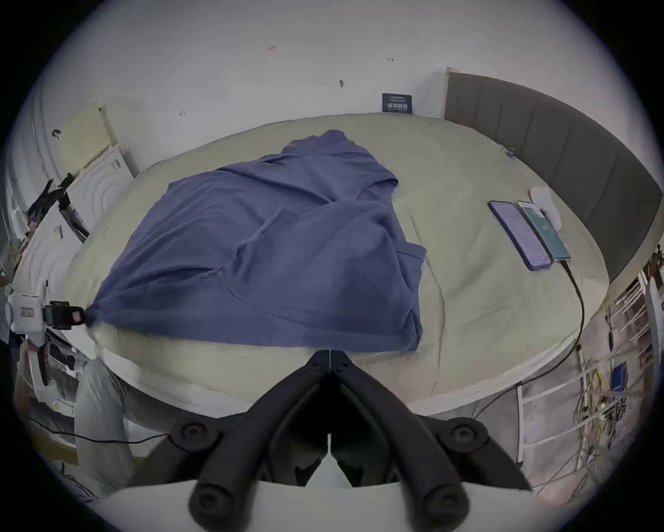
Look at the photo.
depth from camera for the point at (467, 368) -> roughly 5.8in
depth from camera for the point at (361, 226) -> roughly 9.4in
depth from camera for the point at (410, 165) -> roughly 15.0in
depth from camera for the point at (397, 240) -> roughly 9.4in
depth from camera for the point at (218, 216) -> roughly 12.2in
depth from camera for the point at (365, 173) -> roughly 13.8in
